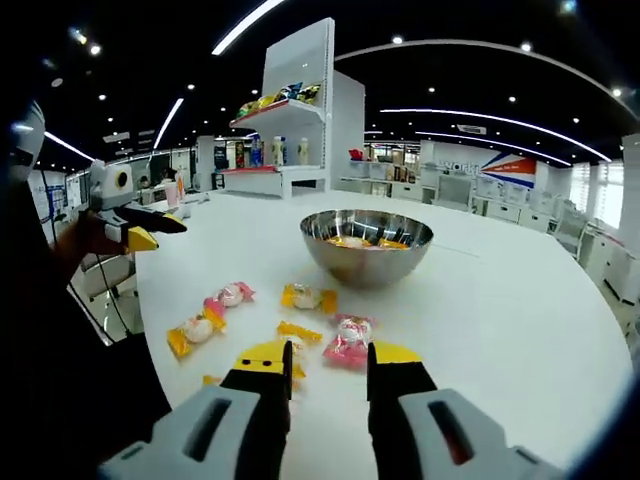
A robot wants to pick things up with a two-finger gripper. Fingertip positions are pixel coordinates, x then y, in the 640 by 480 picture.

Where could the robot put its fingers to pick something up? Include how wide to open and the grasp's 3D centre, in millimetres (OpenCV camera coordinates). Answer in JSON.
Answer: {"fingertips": [[281, 292], [340, 306]], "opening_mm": 87, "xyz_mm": [-27, 78, 276]}

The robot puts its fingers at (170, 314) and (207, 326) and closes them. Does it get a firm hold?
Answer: No

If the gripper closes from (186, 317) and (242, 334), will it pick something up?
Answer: Yes

